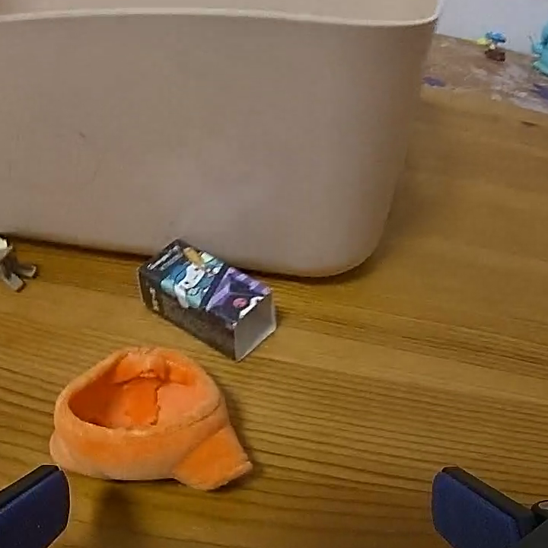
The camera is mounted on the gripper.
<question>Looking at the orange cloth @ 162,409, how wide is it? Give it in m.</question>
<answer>about 0.054 metres</answer>
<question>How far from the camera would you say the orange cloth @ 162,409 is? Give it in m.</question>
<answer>about 0.179 metres</answer>
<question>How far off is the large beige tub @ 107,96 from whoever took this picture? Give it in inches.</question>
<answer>about 7.2 inches</answer>
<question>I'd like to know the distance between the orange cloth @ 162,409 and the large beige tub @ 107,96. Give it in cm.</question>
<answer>about 11.0 centimetres</answer>
